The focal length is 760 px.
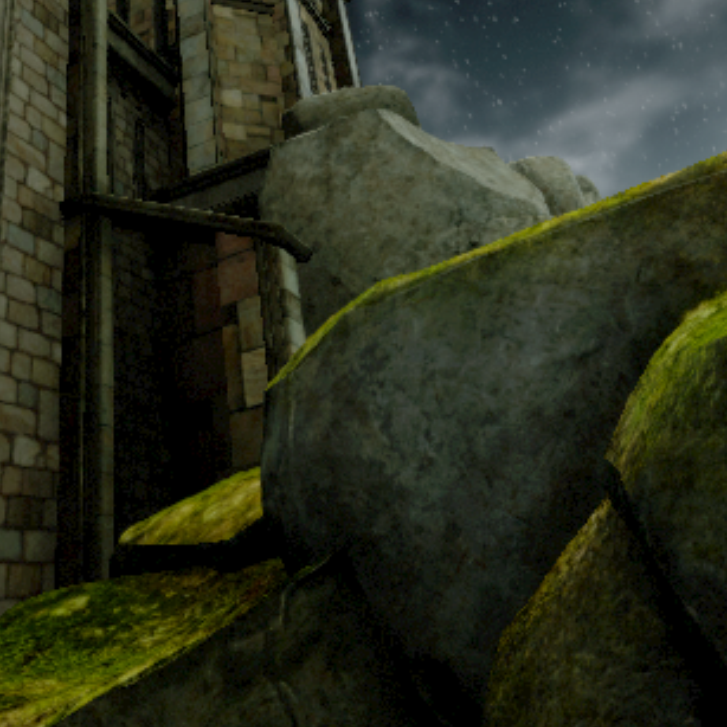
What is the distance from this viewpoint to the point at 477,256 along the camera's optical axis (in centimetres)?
405

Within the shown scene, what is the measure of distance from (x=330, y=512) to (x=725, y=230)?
7.87ft

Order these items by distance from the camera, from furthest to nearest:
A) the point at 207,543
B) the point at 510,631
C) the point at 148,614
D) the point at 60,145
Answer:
1. the point at 60,145
2. the point at 207,543
3. the point at 148,614
4. the point at 510,631

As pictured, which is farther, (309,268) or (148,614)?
(309,268)

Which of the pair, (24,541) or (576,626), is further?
(24,541)

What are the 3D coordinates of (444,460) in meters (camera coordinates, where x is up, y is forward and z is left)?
(-0.44, 3.83, -0.40)

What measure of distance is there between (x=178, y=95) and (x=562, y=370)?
565 inches

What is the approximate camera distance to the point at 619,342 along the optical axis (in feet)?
11.3

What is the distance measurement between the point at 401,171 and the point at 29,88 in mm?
5838

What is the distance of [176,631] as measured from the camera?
5.27 m

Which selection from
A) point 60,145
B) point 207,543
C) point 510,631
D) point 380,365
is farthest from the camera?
point 60,145

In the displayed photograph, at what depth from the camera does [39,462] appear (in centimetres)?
1001

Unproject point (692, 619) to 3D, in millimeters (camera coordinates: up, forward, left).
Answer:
(-656, 2128, -876)

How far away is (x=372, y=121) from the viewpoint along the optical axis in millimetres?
12090

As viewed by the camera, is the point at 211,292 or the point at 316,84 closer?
the point at 211,292

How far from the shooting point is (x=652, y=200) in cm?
355

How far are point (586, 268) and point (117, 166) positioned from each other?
11.8m

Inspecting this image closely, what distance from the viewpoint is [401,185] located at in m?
11.5

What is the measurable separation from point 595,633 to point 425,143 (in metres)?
11.3

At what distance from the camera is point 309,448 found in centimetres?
429

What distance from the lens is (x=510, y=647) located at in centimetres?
303

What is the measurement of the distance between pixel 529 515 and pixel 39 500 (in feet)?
26.1

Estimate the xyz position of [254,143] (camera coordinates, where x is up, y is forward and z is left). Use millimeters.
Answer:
(4497, 14867, 2201)
